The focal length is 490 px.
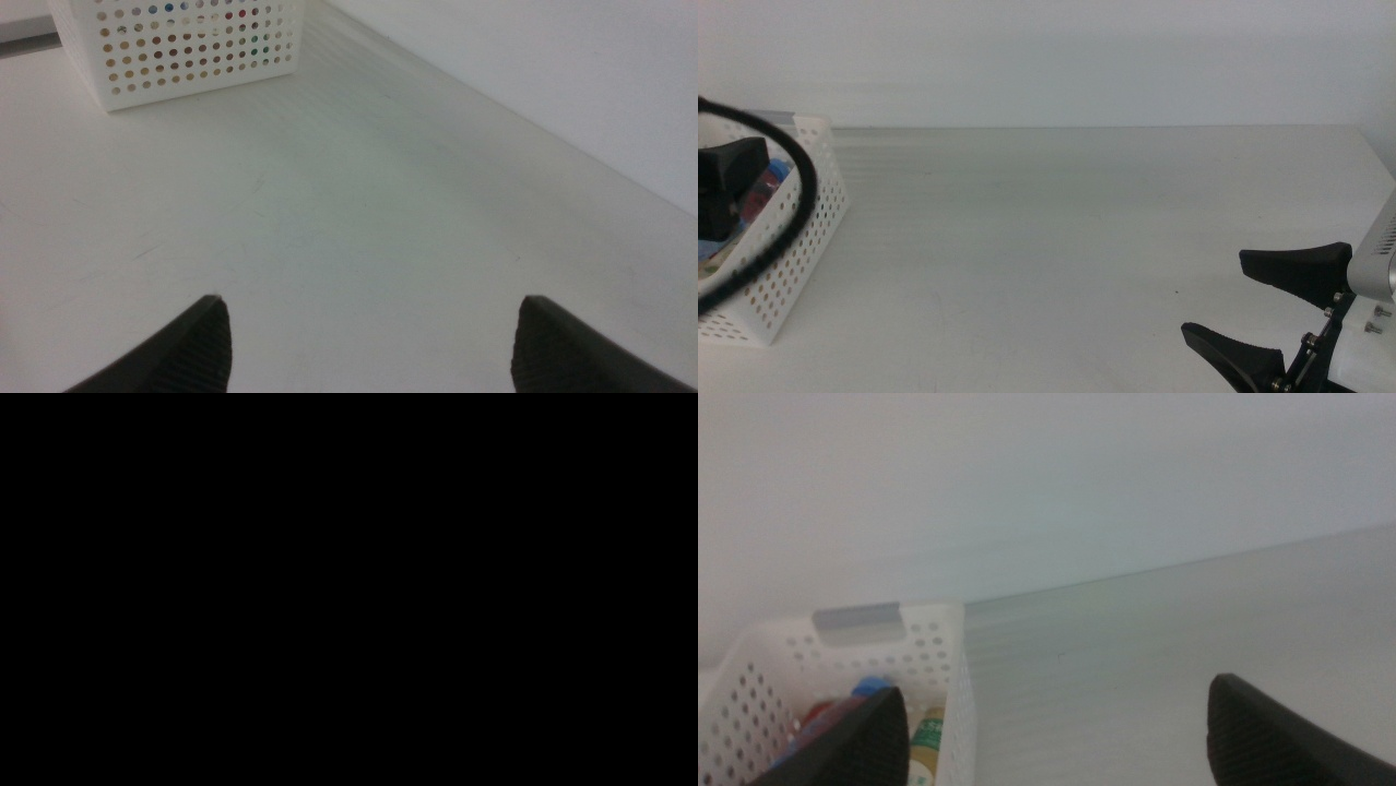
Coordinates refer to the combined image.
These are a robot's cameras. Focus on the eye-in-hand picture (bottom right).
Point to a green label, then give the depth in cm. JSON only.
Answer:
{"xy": [927, 739], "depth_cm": 40.9}

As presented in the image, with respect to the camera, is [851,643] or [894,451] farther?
[894,451]

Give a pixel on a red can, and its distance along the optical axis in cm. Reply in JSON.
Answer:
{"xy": [819, 716], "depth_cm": 40.0}

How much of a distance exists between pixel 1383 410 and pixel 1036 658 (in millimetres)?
508

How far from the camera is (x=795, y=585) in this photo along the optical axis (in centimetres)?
59.1

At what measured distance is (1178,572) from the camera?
2.162ft

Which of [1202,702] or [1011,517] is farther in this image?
[1011,517]

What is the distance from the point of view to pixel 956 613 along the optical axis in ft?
1.359

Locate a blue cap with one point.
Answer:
(871, 686)

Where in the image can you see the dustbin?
(943, 654)

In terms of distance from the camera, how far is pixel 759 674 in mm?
418

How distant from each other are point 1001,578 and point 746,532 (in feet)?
0.955

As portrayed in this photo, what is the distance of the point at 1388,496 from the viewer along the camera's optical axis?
672 mm

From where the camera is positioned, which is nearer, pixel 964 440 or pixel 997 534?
pixel 964 440

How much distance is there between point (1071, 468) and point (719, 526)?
1.273ft

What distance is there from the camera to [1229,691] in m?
0.106

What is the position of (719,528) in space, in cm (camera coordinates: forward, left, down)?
(53.5, 35.3, -6.4)

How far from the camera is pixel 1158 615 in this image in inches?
23.53

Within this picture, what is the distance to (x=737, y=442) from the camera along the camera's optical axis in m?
0.487

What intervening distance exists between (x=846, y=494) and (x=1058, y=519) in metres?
0.241

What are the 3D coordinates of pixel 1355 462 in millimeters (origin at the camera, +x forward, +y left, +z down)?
(629, -392, -160)
